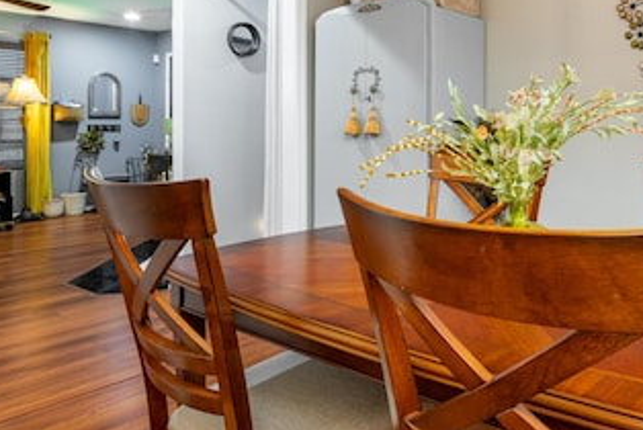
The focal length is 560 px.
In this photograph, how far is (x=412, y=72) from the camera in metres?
2.80

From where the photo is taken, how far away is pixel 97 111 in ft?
28.4

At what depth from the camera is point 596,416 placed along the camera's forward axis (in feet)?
2.22

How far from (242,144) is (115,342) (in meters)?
1.44

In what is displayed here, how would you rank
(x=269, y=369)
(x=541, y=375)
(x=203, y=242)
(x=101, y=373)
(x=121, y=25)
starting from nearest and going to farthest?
(x=541, y=375)
(x=203, y=242)
(x=269, y=369)
(x=101, y=373)
(x=121, y=25)

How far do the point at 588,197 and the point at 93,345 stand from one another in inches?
105

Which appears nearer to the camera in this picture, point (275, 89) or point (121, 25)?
point (275, 89)

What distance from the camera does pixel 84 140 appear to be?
821cm

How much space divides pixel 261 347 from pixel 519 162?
2.12 meters

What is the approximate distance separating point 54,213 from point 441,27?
22.1 ft

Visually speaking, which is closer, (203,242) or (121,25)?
(203,242)

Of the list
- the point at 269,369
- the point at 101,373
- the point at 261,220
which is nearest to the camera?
the point at 269,369

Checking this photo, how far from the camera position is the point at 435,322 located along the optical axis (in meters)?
0.71

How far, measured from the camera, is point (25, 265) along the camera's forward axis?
527 centimetres

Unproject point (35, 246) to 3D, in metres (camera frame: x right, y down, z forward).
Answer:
(-2.63, 0.23, 6.09)

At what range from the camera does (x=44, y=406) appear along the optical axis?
2.64 meters

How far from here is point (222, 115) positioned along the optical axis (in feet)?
13.4

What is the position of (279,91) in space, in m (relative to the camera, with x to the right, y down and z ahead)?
(-0.23, -0.76, 3.40)

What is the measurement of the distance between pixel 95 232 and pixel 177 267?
5.58m

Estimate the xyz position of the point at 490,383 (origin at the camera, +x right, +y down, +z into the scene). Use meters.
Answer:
(0.20, 0.20, 0.66)

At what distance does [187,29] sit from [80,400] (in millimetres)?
2468

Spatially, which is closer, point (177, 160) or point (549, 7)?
point (549, 7)

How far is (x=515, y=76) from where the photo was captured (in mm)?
2887
